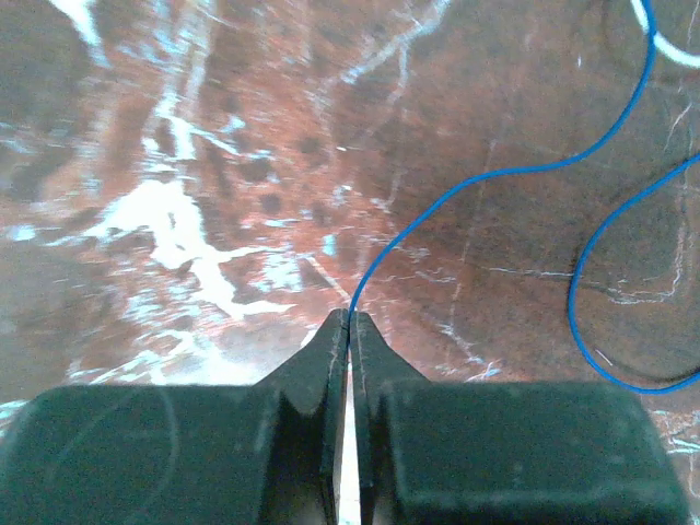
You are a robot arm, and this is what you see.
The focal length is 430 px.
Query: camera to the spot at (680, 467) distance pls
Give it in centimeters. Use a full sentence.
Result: The distance between the lens and the spot at (680, 467) is 17.7 cm.
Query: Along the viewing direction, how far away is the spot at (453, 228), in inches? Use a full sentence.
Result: The z-distance from the camera to the spot at (453, 228) is 6.9 in.
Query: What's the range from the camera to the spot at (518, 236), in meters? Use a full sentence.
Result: Looking through the camera, the spot at (518, 236) is about 0.172 m away.
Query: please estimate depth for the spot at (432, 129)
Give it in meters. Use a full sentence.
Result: Looking through the camera, the spot at (432, 129) is about 0.170 m away.
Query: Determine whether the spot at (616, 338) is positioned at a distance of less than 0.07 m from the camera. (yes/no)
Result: no
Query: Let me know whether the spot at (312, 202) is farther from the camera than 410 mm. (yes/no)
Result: no
